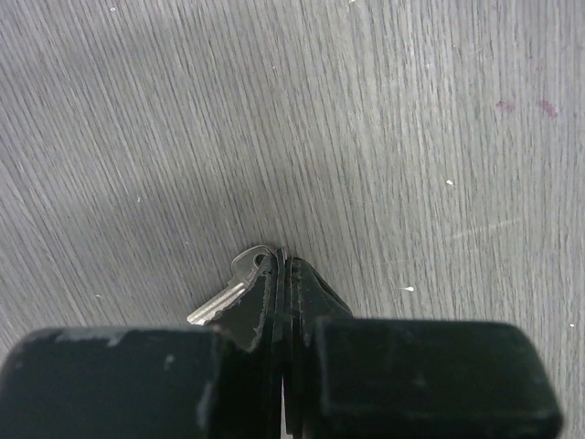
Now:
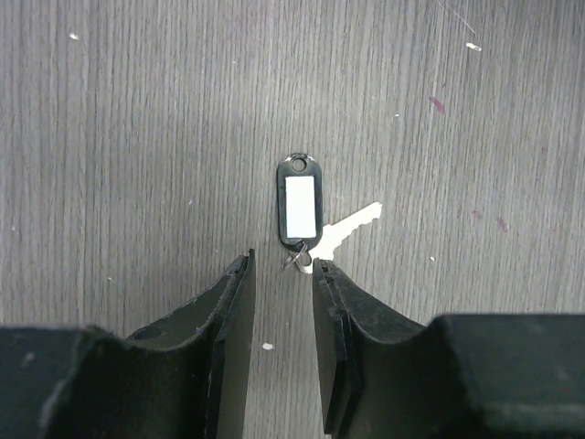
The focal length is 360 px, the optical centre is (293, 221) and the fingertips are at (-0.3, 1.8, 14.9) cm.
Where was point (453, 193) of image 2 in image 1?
[463, 86]
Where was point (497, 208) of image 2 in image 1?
[536, 86]
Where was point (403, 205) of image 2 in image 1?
[393, 125]
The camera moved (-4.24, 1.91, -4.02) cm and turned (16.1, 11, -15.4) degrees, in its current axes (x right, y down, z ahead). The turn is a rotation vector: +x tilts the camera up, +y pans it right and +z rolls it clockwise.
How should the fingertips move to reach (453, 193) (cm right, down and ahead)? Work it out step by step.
Match in image 1: (463, 86)
Lens distortion: small
Without the rotation = (463, 86) rotated by (-16.1, -11, 15.4) degrees = (393, 232)
Parallax in x = 393 - 453 = -60 px
Pixels from centre = 393 - 293 = 100 px
Depth = (focal length · move right - pixels from centre · move ahead) / parallax = (360 · (-4.24) - 100 · (-4.02)) / (-60) = (-1526.4 - (-402)) / (-60) = -1124.4 / (-60) = 18.7 cm
Right of the camera = (x - centre x) · depth / focal length = (453 - 293) · 18.7 / 360 = 8.3 cm
Down from the camera = (y - centre y) · depth / focal length = (193 - 221) · 18.7 / 360 = -1.5 cm
Offset = (right, down, depth) - fingertips = (8.3, -1.5, 18.7) - (-0.3, 1.8, 14.9) = (8.6, -3.3, 3.8) cm
Between the fingers? no
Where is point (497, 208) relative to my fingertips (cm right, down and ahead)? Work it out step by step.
Match in image 1: (536, 86)
Lens distortion: small
Without the rotation = (536, 86) rotated by (-16.1, -11, 15.4) degrees = (450, 250)
Parallax in x = 450 - 497 = -47 px
Pixels from centre = 450 - 293 = 157 px
Depth = (focal length · move right - pixels from centre · move ahead) / parallax = (360 · (-4.24) - 157 · (-4.02)) / (-47) = (-1526.4 - (-631.14)) / (-47) = -895.26 / (-47) = 19.0 cm
Right of the camera ≈ 10.9 cm
Down from the camera ≈ -0.7 cm
Offset = (right, down, depth) - fingertips = (10.9, -0.7, 19.0) - (-0.3, 1.8, 14.9) = (11.2, -2.5, 4.1) cm
Between the fingers? no
